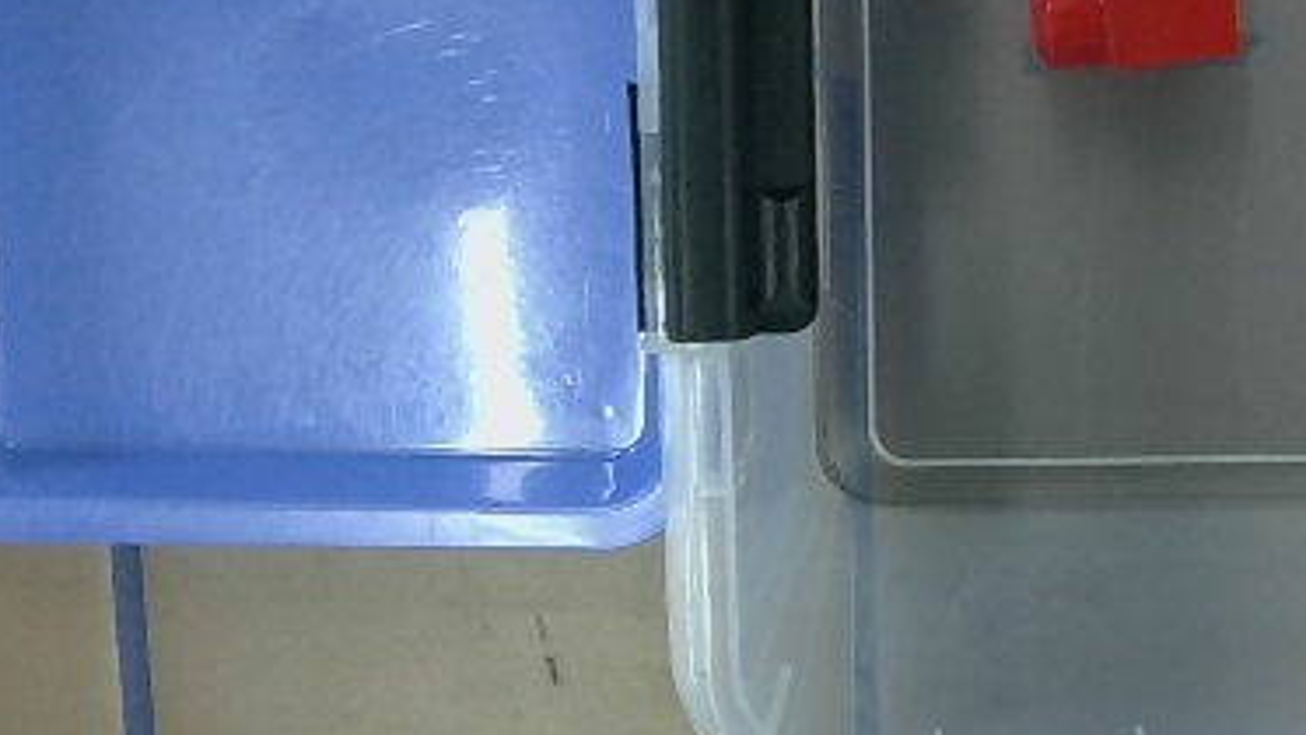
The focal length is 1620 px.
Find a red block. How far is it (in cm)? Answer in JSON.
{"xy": [1143, 12], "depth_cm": 46.5}
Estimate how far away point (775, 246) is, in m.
0.340
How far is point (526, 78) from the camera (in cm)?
50.7
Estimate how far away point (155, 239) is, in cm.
51.5
